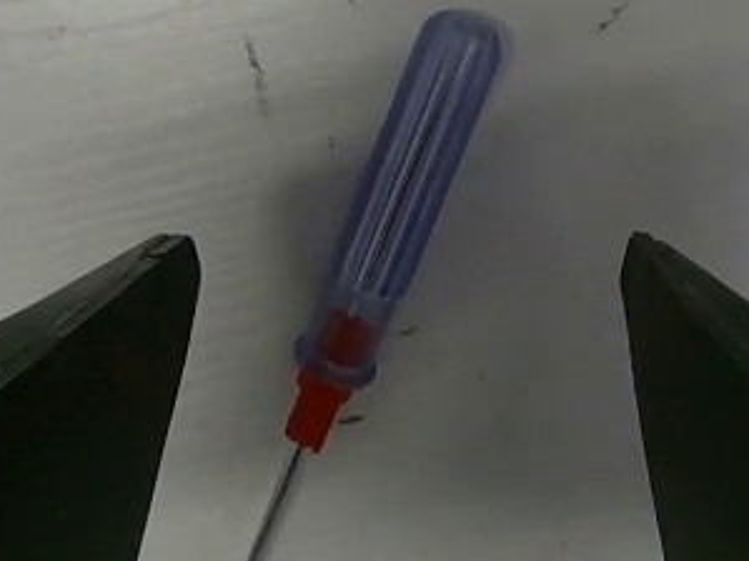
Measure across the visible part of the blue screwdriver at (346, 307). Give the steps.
Actual size ~ 1.3 cm
Endpoints: (322, 298), (387, 324)
Size in pixels = sqrt((387 - 322)**2 + (324 - 298)**2) = 70 px
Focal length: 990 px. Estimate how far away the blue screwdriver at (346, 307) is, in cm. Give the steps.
Distance from the camera = focal length * actual size / size in pixels = 990 * 1.3 / 70 = 18.4 cm
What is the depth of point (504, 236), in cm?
18.5
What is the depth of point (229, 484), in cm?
19.5
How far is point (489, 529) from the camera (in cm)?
20.1
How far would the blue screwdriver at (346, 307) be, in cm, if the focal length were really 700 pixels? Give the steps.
Distance from the camera = focal length * actual size / size in pixels = 700 * 1.3 / 70 = 13.0 cm
